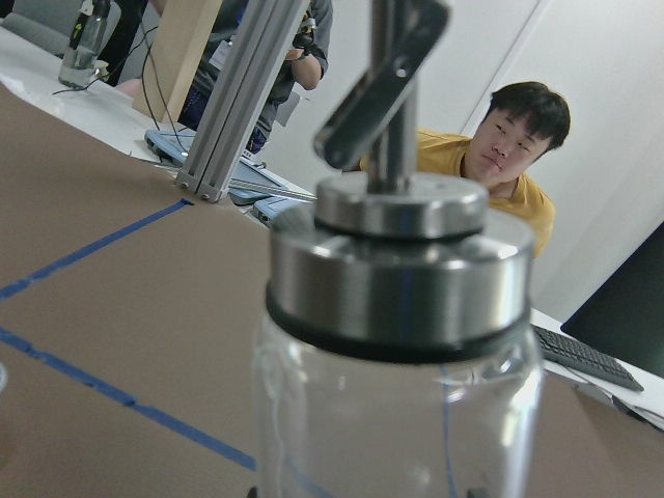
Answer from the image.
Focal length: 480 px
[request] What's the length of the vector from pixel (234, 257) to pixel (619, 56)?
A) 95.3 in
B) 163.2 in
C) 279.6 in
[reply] A
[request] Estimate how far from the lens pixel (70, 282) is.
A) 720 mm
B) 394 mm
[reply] B
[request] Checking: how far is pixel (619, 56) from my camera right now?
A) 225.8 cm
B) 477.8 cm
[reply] A
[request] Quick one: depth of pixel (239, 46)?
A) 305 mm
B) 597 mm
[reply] B
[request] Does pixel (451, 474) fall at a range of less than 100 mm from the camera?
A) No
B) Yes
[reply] A
